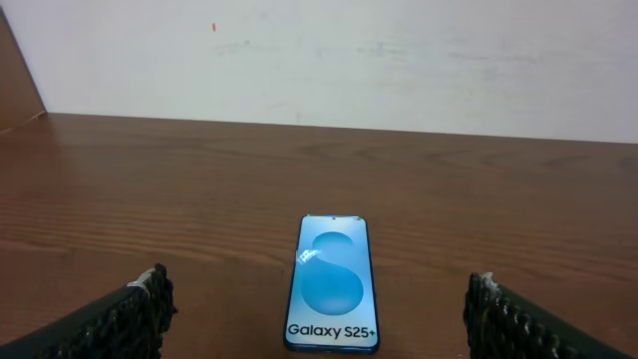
* **gripper-frame vertical shift to the phone seen at x=331, y=317:** 14.4 centimeters down
* **the phone seen at x=331, y=317 horizontal offset from tool tip:** 0.9 centimeters to the right
* **estimated depth of the phone seen at x=331, y=317:** 26.3 centimeters
